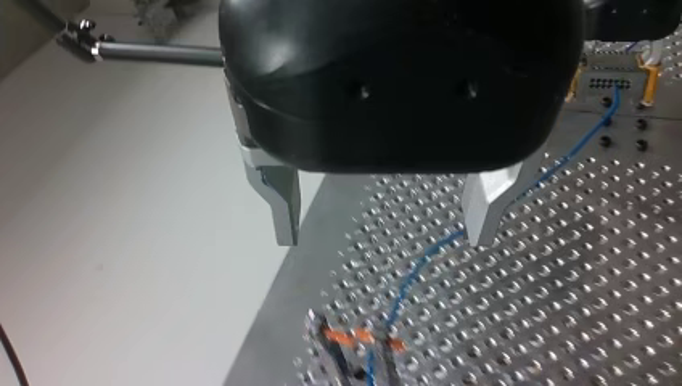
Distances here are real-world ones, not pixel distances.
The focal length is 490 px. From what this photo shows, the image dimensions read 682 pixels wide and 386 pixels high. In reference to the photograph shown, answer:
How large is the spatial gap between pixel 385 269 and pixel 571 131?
0.776 ft

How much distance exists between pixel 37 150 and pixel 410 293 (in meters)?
1.883

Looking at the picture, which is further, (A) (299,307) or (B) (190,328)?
(B) (190,328)

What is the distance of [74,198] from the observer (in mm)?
1598

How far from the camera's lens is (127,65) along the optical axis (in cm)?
212.5

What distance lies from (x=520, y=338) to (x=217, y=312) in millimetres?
982

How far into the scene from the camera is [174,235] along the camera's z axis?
1.412 meters

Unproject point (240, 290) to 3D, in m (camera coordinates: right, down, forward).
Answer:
(-0.266, 0.220, 1.245)

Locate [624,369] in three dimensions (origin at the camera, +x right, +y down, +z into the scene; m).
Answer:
(0.185, 0.110, 0.325)

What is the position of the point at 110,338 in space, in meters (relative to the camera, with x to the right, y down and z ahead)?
(-0.583, 0.335, 1.220)

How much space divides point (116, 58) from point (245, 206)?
698mm

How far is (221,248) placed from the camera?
53.05 inches

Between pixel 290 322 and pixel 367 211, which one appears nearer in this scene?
pixel 290 322

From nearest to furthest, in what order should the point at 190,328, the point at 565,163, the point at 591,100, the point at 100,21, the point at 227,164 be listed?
the point at 565,163, the point at 591,100, the point at 190,328, the point at 227,164, the point at 100,21

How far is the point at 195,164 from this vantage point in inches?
63.51

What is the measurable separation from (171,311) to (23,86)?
156.4 cm

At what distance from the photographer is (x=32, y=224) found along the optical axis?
1.551 meters

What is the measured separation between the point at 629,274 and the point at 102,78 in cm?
220.7

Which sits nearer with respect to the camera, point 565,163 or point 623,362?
point 623,362

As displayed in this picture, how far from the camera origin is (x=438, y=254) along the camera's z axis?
415mm

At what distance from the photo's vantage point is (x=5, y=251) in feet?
4.876

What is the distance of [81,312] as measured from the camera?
1.291 m

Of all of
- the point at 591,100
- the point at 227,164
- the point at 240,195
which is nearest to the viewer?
the point at 591,100
